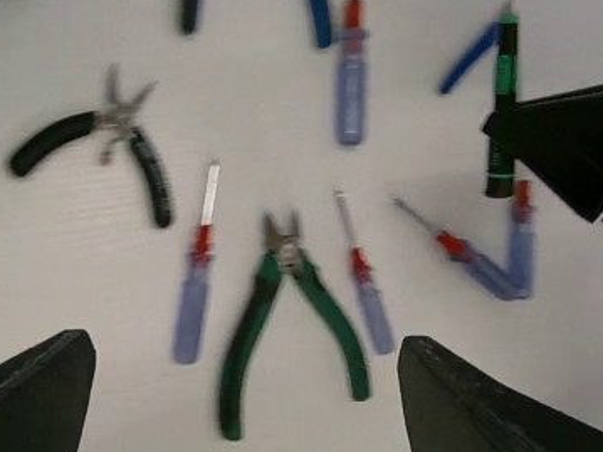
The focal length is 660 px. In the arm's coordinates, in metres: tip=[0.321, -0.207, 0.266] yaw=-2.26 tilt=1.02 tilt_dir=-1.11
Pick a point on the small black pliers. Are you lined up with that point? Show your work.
Small black pliers: pixel (118, 118)
Spot straight below the gripper: (9, 306)
Gap right in the picture ≈ 0.057 m
Gap up in the picture ≈ 0.108 m
Picture right, in the arm's axes = (cos(yaw), sin(yaw)) = (cos(-2.26), sin(-2.26)) = (-0.636, -0.772)
Picture up, in the arm's axes = (-sin(yaw), cos(yaw)) = (0.772, -0.636)
Move = gap right × picture right + gap up × picture up = 0.057 × (-0.636, -0.772) + 0.108 × (0.772, -0.636) = (0.047, -0.113) m
Goal = tip + move = (0.321, -0.207) + (0.047, -0.113) = (0.368, -0.320) m
Distance to move = √(0.047² + (-0.113)²) = 0.122 m
Lined up (within 0.02 m)? 0.122 ≥ 0.02, so no
